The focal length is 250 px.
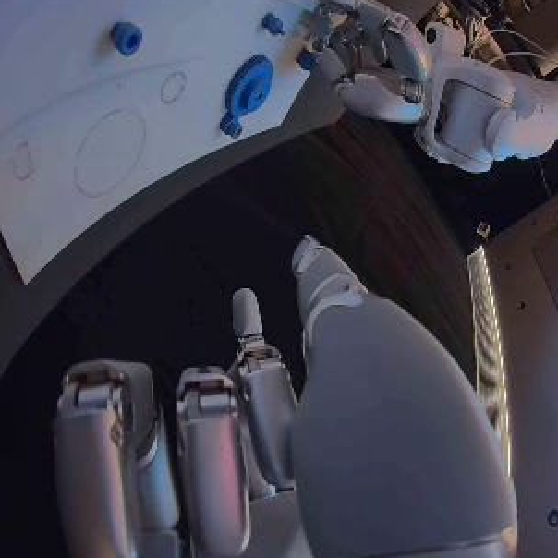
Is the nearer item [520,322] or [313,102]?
[313,102]

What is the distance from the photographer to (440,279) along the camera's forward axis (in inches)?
60.06

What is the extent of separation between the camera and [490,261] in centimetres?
201.4

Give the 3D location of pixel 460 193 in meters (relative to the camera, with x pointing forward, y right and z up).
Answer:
(2.262, 1.946, 0.862)

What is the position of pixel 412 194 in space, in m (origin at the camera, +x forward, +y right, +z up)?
(1.922, 1.114, 0.622)

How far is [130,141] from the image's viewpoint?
7.03 inches

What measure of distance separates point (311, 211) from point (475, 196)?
2480 mm

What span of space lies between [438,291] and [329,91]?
1366mm

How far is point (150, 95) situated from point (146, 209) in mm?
141

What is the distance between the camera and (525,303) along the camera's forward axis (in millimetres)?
1315

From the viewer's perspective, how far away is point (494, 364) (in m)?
1.255

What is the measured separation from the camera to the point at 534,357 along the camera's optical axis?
100.6 cm

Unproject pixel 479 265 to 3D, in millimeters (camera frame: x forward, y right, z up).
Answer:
(2106, 2091, 219)

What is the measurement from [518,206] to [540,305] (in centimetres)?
138.1

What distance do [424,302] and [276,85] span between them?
1.248 m

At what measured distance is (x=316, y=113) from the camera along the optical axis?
1.797 ft

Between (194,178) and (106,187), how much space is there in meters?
0.164

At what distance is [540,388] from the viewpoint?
857 mm

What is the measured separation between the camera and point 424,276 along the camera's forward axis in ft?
4.470
